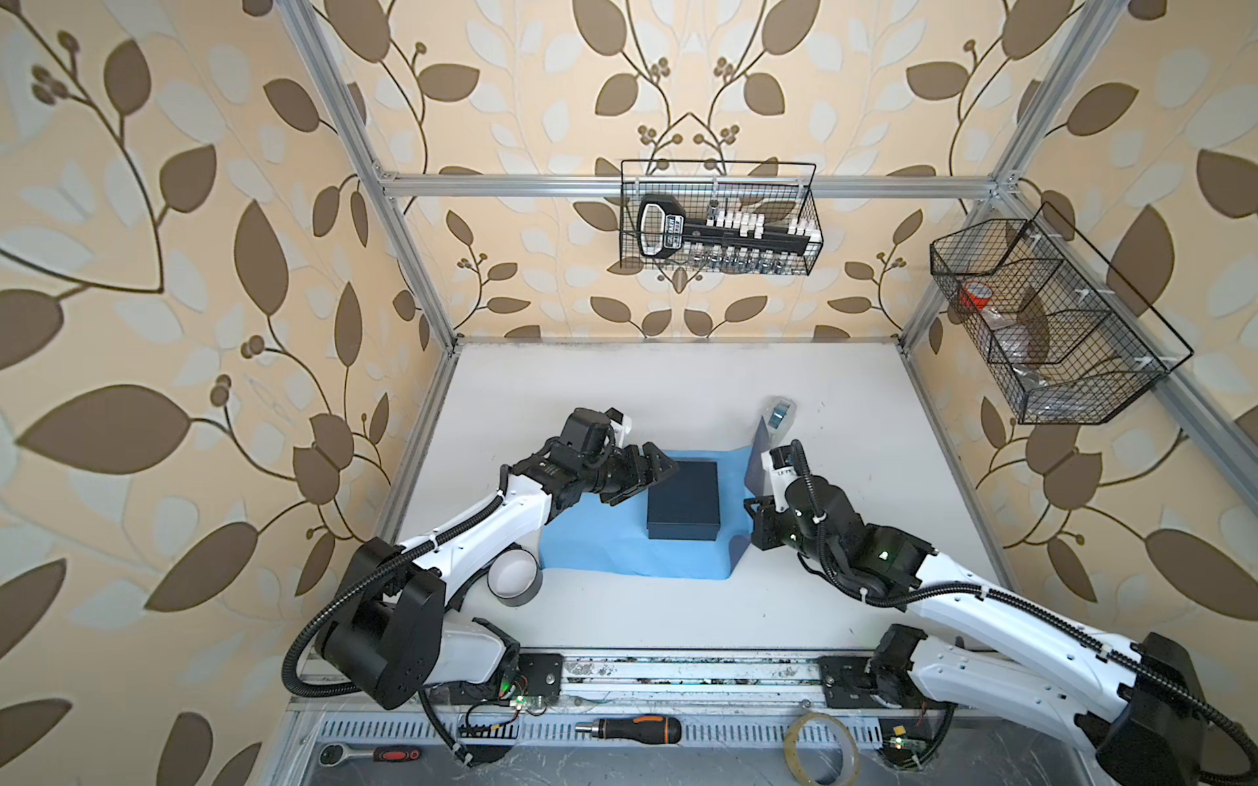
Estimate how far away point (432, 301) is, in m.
1.153
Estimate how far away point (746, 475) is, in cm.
80.3
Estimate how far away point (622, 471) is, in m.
0.739
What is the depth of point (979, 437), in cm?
100.8
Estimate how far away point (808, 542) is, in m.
0.611
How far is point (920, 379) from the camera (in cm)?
120.9
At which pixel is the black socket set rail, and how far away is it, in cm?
(747, 238), 83.0 cm
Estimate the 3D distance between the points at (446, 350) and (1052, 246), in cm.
128.7
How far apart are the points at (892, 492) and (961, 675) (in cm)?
42.0
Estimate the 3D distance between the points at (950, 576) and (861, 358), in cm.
75.5
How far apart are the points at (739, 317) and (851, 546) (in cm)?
73.0
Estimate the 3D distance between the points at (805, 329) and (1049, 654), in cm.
88.8
